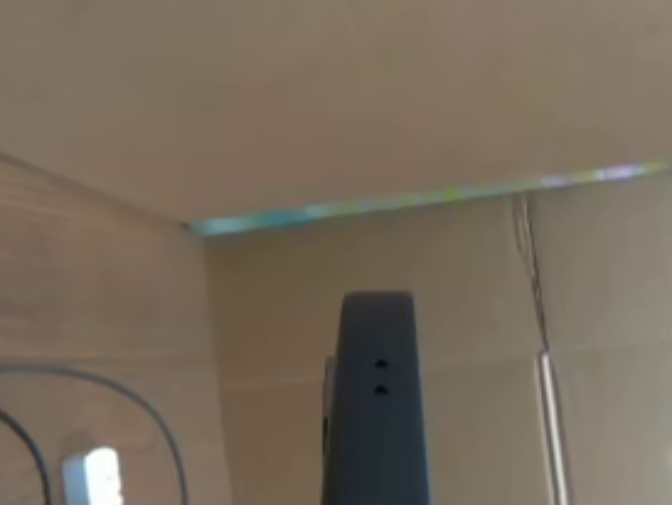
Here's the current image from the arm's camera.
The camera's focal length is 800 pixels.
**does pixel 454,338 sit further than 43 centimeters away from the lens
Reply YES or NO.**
YES

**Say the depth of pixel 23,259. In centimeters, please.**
69.5 centimeters

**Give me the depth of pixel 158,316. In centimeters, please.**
94.1 centimeters

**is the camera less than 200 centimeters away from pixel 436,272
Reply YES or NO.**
YES

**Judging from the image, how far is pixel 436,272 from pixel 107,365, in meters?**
0.441 meters

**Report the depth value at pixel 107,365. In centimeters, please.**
80.5 centimeters

